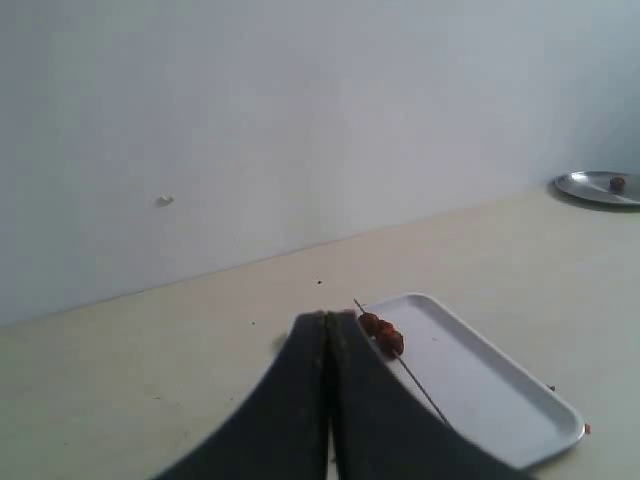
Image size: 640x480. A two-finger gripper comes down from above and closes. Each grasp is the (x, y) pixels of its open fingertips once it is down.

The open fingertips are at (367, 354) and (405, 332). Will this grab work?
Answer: Yes

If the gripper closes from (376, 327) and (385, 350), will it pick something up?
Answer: No

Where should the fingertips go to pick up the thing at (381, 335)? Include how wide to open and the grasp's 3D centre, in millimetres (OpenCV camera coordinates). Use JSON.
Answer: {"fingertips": [[353, 345], [406, 329]], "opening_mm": 67, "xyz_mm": [70, 133, 549]}

